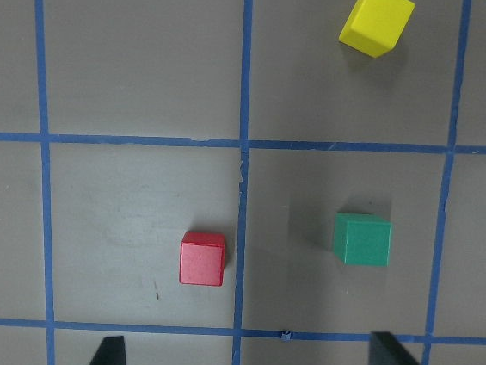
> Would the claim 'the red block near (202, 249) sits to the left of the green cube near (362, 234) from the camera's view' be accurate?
yes
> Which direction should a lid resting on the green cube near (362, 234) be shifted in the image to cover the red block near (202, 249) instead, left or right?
left
